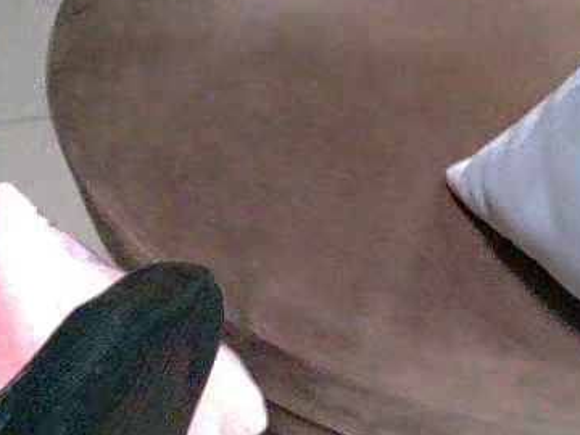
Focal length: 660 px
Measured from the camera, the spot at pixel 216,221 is 460 millimetres away.
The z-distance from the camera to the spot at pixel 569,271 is 372 millimetres.
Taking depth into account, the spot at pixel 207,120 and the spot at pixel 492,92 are 222 millimetres apart.
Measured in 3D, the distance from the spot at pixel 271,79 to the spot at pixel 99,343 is 453 millimetres.
